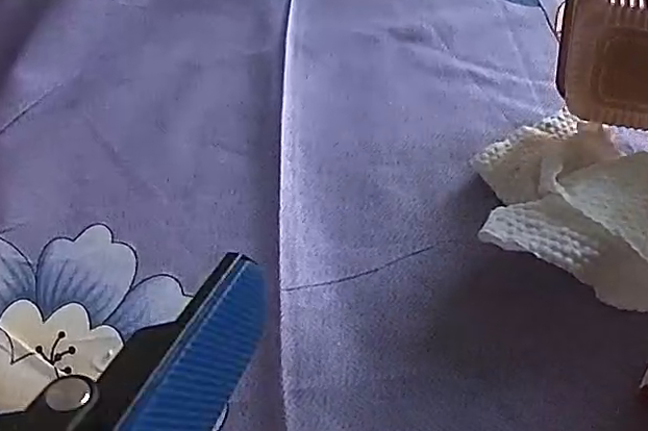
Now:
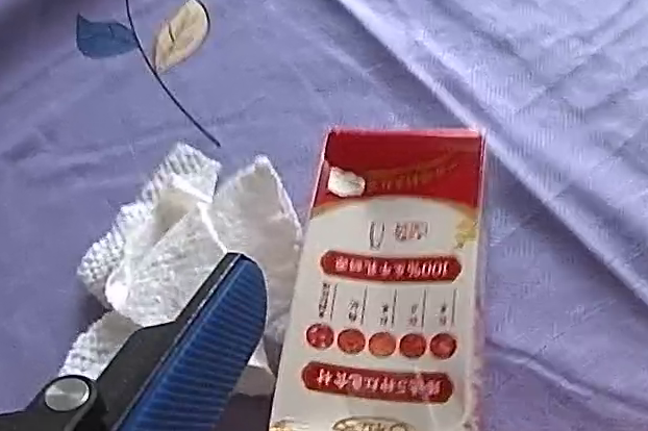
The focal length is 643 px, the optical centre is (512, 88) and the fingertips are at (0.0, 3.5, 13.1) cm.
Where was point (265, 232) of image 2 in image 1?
out of view
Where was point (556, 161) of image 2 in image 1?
out of view
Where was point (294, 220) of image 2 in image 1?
out of view
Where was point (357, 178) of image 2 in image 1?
out of view
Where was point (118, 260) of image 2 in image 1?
[526, 166]
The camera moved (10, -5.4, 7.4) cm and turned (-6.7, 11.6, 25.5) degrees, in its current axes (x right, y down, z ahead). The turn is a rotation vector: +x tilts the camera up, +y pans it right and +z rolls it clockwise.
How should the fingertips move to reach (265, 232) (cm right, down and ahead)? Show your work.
Match in image 1: out of view, so can't triangulate
Depth ≈ 17.9 cm
Right of the camera ≈ -7.4 cm
Down from the camera ≈ 4.3 cm
From the fingertips = (right, down, depth) - fingertips = (-7.4, 4.3, 17.9) - (0.0, 3.5, 13.1) = (-7.4, 0.8, 4.8) cm
If I closed now, would that point be between the fingertips? no
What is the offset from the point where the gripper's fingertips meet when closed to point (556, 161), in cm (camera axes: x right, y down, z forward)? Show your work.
Match in image 1: out of view, so can't triangulate
Depth ≈ 23.6 cm
Right of the camera = (x - centre x) × depth / focal length = (556 - 512) × 23.6 / 643 = 1.6 cm
Down from the camera = (y - centre y) × depth / focal length = (161 - 88) × 23.6 / 643 = 2.7 cm
From the fingertips = (right, down, depth) - fingertips = (1.6, 2.7, 23.6) - (0.0, 3.5, 13.1) = (1.6, -0.8, 10.5) cm
If I closed now, would that point be between the fingertips? no
